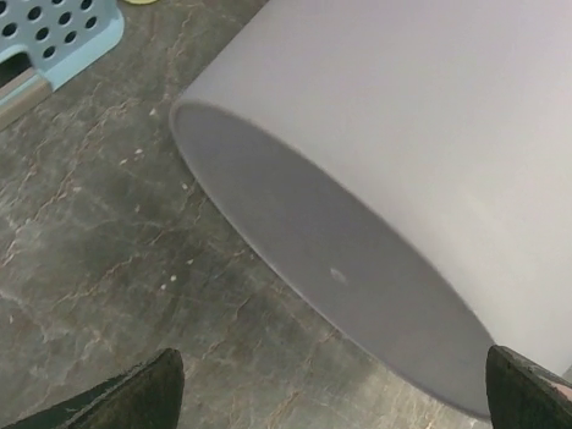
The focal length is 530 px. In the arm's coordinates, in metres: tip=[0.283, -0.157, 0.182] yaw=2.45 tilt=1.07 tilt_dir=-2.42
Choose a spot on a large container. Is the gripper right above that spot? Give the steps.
Large container: at (465, 155)
Spot straight below the gripper: (251, 371)
Offset right in the picture ≈ 0.035 m
Offset up in the picture ≈ 0.058 m
Picture right, in the arm's axes = (cos(yaw), sin(yaw)) = (cos(2.45), sin(2.45)) = (-0.770, 0.638)
Picture up, in the arm's axes = (-sin(yaw), cos(yaw)) = (-0.638, -0.770)
Move = offset right · picture right + offset up · picture up = 0.035 · (-0.770, 0.638) + 0.058 · (-0.638, -0.770) = (-0.064, -0.022) m
Target = tip + move = (0.283, -0.157) + (-0.064, -0.022) = (0.219, -0.179) m
Distance to move = √((-0.064)² + (-0.022)²) = 0.068 m
Lined up (within 0.02 m)? 0.068 ≥ 0.02, so no
